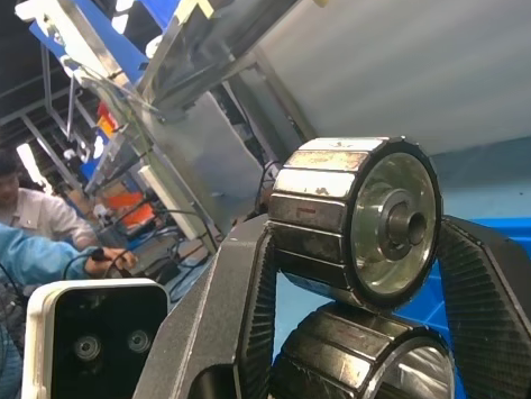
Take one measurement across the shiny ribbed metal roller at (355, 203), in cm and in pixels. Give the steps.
True size: about 3.4 cm
Opposite edges: (355, 138), (355, 305)
Size in pixels = 305 - 138 = 167 px
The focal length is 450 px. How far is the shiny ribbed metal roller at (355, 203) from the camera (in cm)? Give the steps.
Distance from the camera = focal length * true size / size in pixels = 450 * 3.4 / 167 = 9.2 cm
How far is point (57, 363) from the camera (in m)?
0.153
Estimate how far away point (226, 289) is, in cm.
7.0
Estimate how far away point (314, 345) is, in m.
0.091
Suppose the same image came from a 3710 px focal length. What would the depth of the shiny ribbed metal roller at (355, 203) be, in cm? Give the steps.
Distance from the camera = focal length * true size / size in pixels = 3710 * 3.4 / 167 = 75.5 cm
